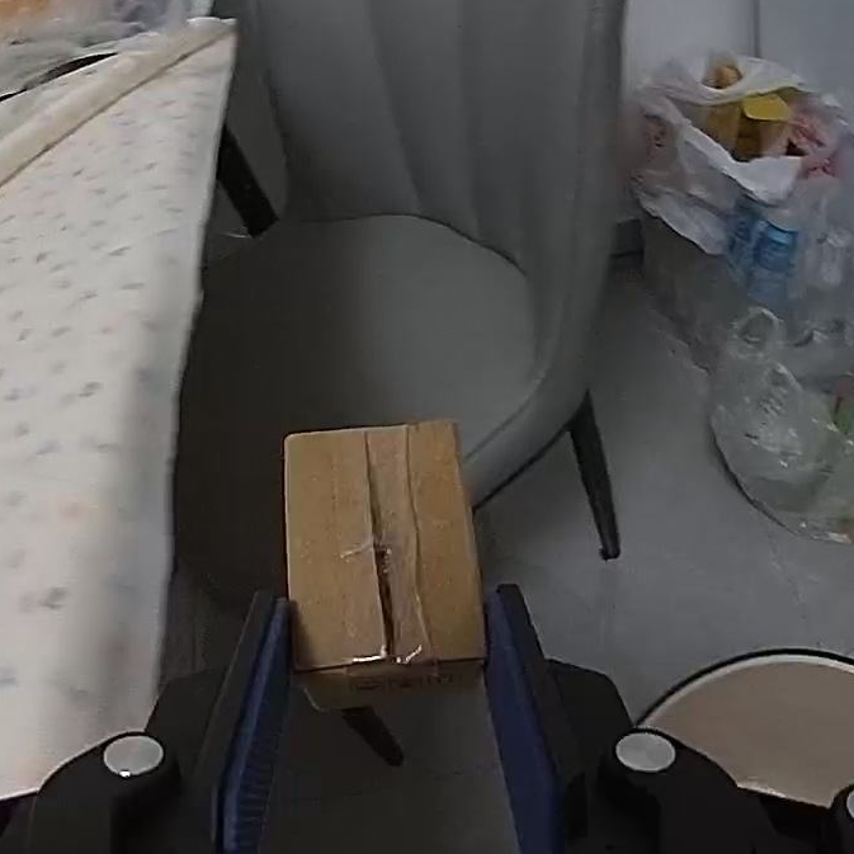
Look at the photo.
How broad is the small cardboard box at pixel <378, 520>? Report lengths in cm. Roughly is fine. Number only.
3
